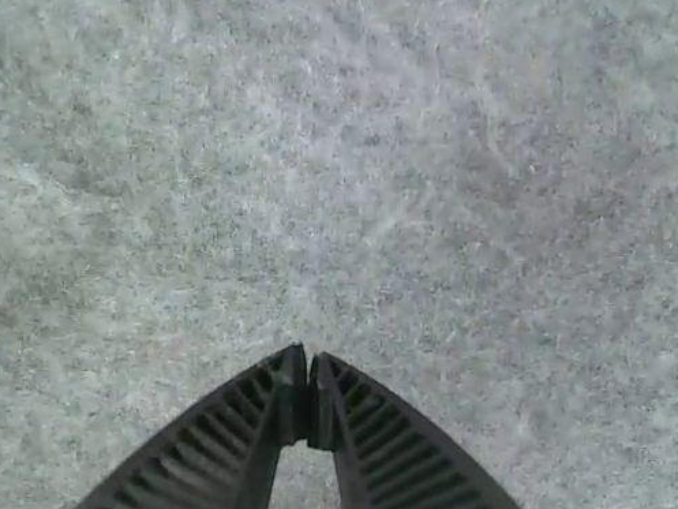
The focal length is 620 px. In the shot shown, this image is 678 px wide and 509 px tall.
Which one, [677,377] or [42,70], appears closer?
[42,70]

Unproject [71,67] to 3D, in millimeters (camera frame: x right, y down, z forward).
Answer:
(-94, -66, 221)

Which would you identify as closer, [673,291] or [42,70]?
[42,70]

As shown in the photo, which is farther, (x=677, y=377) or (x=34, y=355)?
(x=677, y=377)

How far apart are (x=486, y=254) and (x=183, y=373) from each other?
125 mm

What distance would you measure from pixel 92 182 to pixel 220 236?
0.049 meters

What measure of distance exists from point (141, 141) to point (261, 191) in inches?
1.84

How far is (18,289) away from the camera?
0.735 ft

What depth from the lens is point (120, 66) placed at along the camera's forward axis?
0.731 ft

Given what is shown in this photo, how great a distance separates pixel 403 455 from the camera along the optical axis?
9.8 cm

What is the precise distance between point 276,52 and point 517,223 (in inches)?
4.43

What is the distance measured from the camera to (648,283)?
252 mm

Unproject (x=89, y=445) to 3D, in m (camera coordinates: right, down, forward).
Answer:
(-0.093, 0.071, 0.231)

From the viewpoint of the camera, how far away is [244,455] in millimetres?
98

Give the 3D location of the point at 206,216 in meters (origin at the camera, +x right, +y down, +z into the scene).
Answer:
(-0.049, -0.014, 0.231)

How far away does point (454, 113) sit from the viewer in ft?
0.779

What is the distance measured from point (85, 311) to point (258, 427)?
0.476 ft

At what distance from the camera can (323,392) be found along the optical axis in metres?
0.117

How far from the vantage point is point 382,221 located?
238mm

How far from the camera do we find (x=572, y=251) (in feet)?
0.810
